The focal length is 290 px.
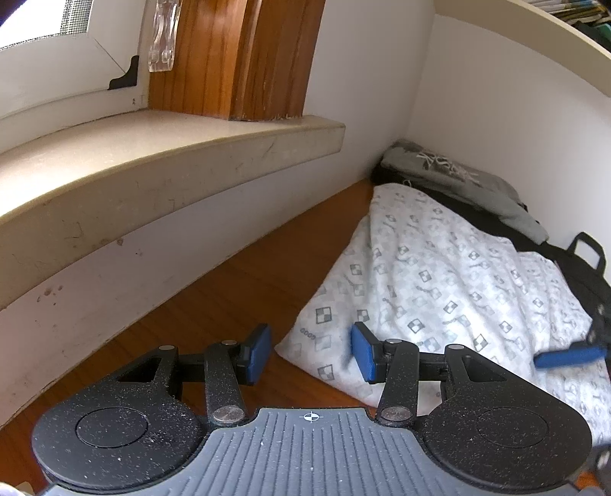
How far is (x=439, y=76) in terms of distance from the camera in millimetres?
574

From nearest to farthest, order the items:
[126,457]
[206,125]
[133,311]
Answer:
[126,457] → [206,125] → [133,311]

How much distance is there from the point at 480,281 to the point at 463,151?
604mm

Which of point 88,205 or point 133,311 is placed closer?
point 88,205

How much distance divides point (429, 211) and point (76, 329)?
32.2 centimetres

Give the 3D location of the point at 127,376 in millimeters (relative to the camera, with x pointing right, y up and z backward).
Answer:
(-60, -37, -74)

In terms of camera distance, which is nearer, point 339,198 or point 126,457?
point 126,457

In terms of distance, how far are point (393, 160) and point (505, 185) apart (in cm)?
35.1

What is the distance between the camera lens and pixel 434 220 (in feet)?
0.886

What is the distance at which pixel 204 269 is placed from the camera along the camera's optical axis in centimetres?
22.1

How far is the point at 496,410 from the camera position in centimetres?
5.5

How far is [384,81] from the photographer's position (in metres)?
0.393

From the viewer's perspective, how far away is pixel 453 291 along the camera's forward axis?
0.628 ft

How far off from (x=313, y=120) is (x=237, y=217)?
10.2 centimetres

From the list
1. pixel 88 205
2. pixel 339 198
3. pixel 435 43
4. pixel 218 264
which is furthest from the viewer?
pixel 435 43

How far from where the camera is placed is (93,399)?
0.056 m

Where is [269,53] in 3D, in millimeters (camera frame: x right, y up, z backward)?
(-27, 132, -147)

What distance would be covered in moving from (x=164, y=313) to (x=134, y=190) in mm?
113

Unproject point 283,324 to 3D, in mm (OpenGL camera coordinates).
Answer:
(-20, -45, -199)

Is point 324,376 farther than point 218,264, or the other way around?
point 218,264

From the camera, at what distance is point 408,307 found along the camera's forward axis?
0.607 feet

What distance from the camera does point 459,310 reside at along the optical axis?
17.9cm

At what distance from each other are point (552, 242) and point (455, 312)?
0.798 meters
